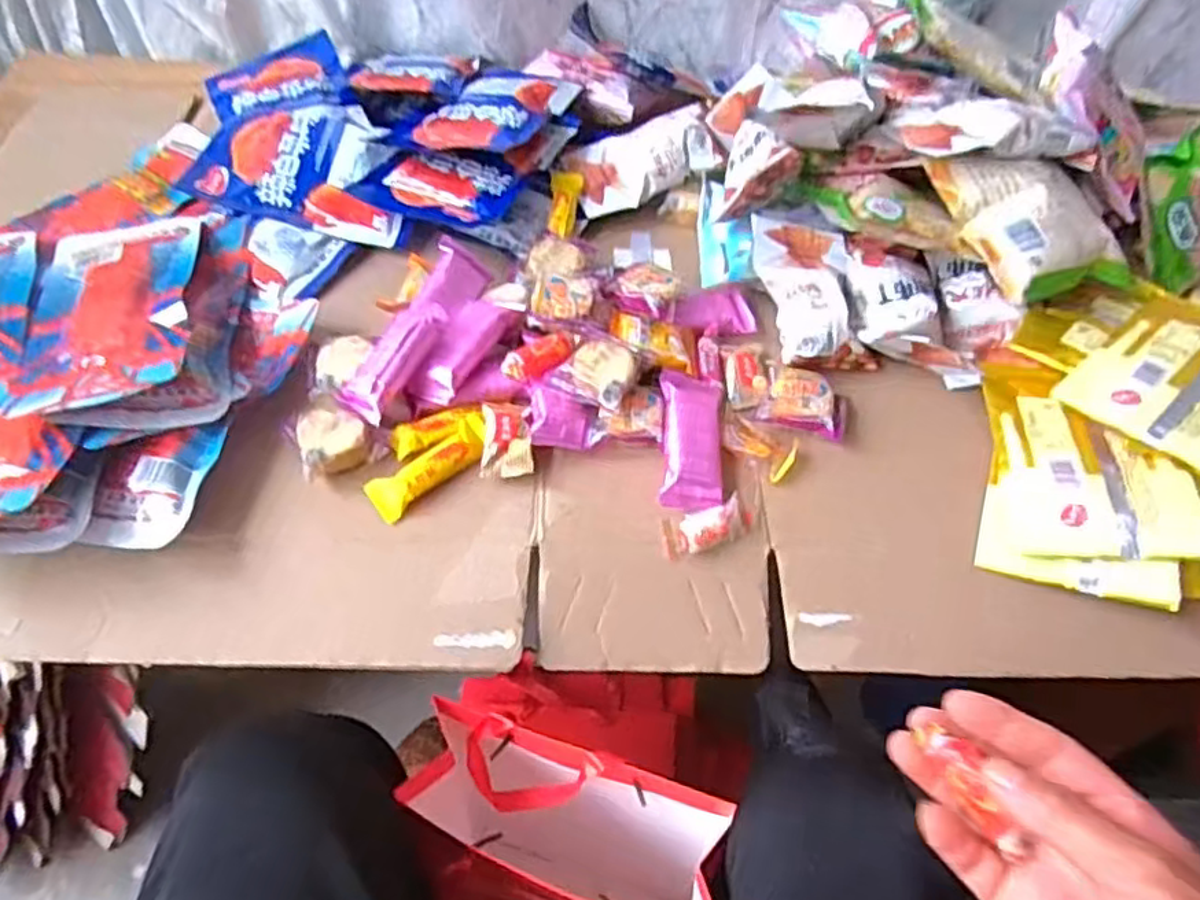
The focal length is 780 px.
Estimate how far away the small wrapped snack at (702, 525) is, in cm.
46.6
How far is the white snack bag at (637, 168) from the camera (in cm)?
65.0
